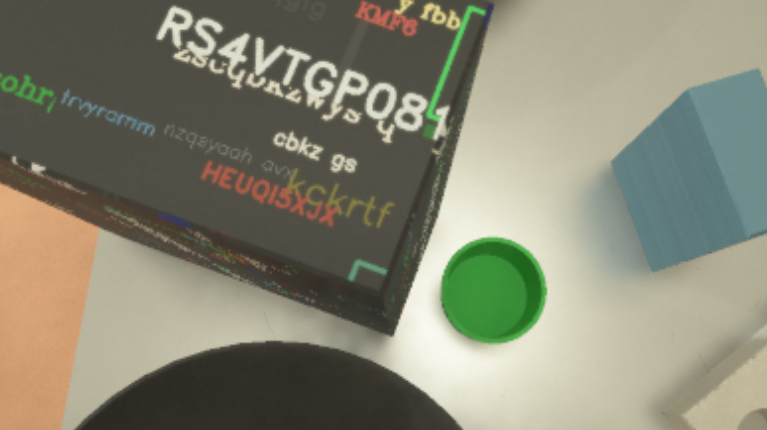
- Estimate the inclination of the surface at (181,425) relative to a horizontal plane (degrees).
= 53
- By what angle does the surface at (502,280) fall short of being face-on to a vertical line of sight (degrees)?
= 0
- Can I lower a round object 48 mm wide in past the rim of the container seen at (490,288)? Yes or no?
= no
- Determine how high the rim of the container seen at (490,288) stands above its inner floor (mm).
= 21
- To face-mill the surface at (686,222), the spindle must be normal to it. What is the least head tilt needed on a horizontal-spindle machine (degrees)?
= 0
